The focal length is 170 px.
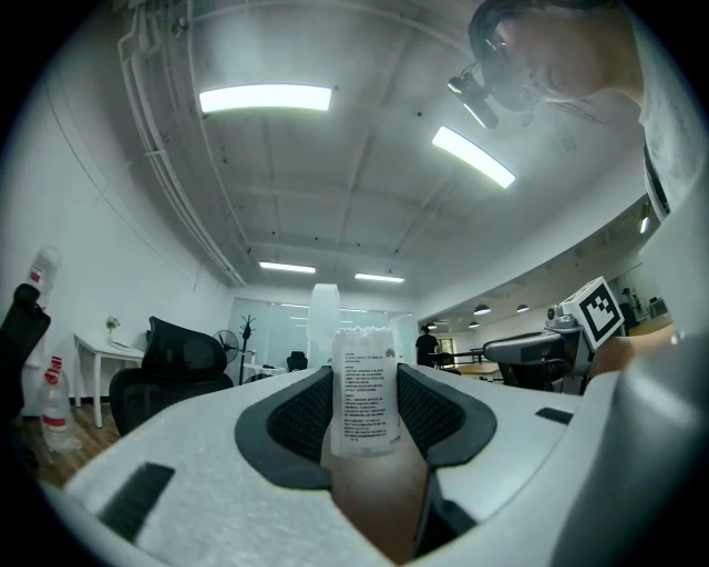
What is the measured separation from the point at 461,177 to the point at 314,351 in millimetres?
4810

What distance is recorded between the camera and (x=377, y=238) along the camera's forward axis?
3963mm

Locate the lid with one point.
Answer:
[322, 310]

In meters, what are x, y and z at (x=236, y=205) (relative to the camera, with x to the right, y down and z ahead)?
(-2.518, -1.597, 2.778)

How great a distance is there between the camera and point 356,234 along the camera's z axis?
3.807 m

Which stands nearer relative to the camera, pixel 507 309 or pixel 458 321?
pixel 507 309

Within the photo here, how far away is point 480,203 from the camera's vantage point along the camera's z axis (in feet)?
9.222

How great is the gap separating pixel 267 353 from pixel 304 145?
166.81 inches

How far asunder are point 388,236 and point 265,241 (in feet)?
9.618

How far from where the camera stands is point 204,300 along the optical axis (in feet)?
9.118

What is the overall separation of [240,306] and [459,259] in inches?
220.23

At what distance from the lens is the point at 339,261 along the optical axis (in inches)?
182.65

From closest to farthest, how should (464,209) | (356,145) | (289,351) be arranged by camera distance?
(356,145) → (464,209) → (289,351)

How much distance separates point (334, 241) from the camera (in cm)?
405.2

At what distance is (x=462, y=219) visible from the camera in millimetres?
3302

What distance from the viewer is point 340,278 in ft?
16.119

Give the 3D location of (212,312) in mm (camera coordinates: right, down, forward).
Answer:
(-3349, 667, 3040)

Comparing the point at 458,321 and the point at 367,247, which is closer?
the point at 367,247

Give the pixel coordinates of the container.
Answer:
(366, 390)
